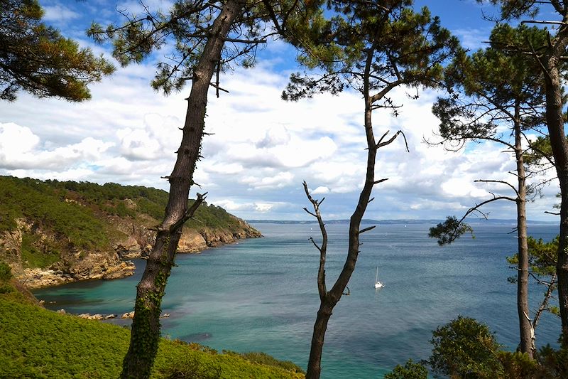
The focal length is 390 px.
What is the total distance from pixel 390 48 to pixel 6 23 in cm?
867

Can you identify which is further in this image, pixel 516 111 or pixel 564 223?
pixel 516 111

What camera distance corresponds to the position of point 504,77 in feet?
34.9

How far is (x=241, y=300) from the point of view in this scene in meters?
39.7

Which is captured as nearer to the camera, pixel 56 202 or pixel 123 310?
pixel 123 310

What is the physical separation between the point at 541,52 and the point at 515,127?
10.0ft

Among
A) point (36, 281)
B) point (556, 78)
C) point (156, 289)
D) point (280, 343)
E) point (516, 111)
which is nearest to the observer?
point (156, 289)

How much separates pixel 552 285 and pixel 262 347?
705 inches

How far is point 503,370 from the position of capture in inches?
175

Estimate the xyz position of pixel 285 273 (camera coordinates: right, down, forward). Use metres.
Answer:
(0.16, 12.71, 58.50)

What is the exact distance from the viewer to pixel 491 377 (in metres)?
4.23

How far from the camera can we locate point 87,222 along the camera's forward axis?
178ft

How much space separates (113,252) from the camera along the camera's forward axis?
5422cm

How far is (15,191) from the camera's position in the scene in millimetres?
49062

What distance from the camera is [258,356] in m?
20.8

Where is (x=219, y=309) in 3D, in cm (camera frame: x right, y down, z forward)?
(-599, 1107, 3556)

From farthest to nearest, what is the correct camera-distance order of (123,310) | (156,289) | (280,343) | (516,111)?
1. (123,310)
2. (280,343)
3. (516,111)
4. (156,289)

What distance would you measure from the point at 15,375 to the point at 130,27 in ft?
23.9

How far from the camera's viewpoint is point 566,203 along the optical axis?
4.95 meters

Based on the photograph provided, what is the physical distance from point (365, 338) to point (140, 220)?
58648 millimetres

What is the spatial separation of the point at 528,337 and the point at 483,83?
688cm

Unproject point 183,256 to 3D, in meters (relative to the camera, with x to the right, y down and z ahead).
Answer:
(-20.55, 13.65, 78.88)

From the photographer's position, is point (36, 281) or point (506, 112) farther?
point (36, 281)
